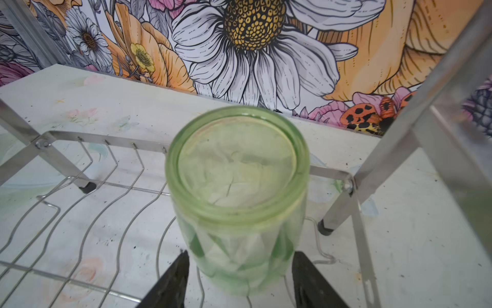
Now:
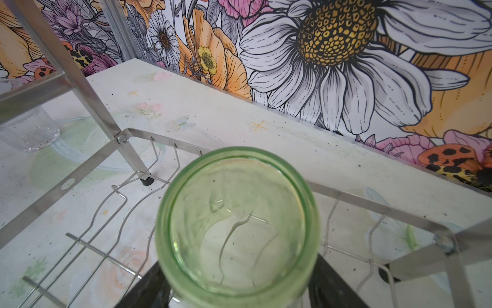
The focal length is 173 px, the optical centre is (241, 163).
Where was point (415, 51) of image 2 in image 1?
[318, 30]
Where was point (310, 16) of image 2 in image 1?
[231, 4]
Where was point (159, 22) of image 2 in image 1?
[78, 20]
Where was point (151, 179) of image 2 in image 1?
[93, 185]
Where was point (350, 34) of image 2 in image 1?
[267, 18]
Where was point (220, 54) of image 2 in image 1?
[154, 49]
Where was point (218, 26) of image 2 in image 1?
[146, 20]
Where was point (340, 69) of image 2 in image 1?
[267, 52]
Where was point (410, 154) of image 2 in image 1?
[334, 119]
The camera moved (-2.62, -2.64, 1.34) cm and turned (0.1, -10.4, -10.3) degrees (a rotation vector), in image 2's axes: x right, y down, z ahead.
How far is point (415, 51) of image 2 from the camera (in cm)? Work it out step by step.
In image 1: (318, 30)
Lens distortion: small, but non-square pixels can throw off triangulation
Depth by eye ≈ 20.8 cm
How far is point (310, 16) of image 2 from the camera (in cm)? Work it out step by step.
In image 1: (231, 4)
Lens distortion: small, but non-square pixels can throw off triangulation
Depth by eye ≈ 25.0 cm
